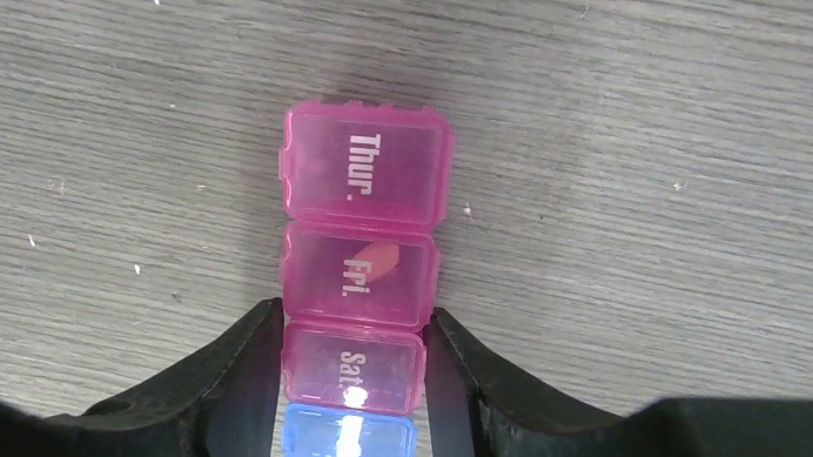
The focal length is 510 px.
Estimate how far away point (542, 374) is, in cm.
16.5
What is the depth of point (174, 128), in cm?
14.2
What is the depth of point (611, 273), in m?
0.15
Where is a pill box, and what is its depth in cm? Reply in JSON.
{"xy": [367, 152], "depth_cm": 11.8}
